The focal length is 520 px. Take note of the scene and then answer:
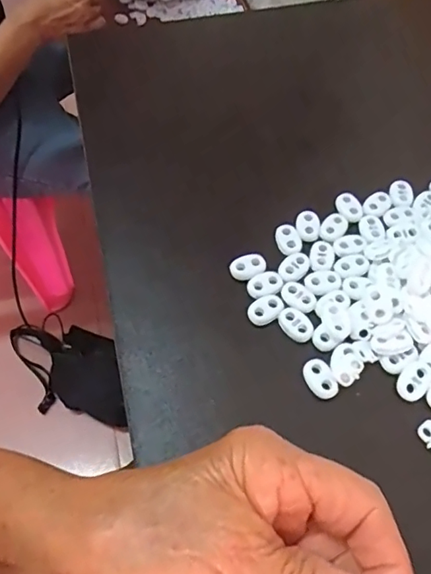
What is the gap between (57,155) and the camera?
84.9 cm

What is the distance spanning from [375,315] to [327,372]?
4.5 cm

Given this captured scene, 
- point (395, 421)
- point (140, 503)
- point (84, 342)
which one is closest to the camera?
point (140, 503)

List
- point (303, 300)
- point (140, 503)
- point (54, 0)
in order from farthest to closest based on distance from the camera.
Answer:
1. point (54, 0)
2. point (303, 300)
3. point (140, 503)

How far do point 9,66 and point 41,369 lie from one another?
0.63 m

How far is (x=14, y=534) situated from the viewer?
0.20 metres

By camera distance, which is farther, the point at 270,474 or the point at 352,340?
the point at 352,340

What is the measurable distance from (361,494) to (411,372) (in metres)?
0.12

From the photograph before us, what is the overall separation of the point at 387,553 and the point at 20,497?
135 mm

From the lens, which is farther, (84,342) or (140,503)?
(84,342)

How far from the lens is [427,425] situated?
0.28 metres

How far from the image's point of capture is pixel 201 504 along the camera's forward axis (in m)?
0.18

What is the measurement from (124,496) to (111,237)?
192 mm

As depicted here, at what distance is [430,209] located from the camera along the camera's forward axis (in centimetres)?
34.7

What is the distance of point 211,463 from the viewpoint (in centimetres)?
18.5

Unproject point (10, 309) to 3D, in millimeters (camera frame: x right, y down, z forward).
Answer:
(-451, 48, 1148)

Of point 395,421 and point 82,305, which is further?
point 82,305

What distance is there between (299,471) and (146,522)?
0.06m

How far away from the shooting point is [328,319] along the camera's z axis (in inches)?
11.84

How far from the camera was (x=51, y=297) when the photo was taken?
4.024 feet

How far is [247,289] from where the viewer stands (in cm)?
31.7

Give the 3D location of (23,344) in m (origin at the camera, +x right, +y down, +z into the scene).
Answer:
(-0.406, 0.122, 1.102)

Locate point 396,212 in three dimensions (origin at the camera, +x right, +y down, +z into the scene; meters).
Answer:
(0.120, -0.050, 0.346)
